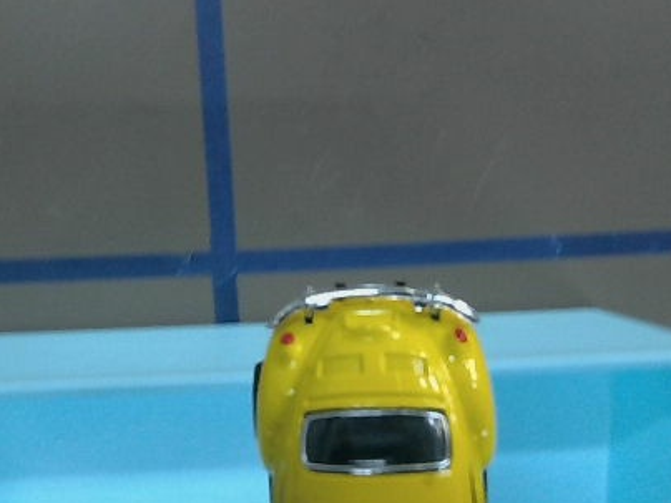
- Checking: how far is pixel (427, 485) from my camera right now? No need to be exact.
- roughly 0.14 m
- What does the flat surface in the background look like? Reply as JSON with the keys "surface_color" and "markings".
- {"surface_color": "grey-brown", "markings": "crossing strips of blue tape"}
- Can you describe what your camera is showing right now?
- A yellow toy car with a silver bumper and a dark rear window is at the bottom of the view, seen from above. Behind it is a light blue, tray-like container. Beyond that is a grey-brown surface crossed by two strips of dark blue tape.
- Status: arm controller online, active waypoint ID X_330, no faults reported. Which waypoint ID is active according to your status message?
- Waypoint X_330.
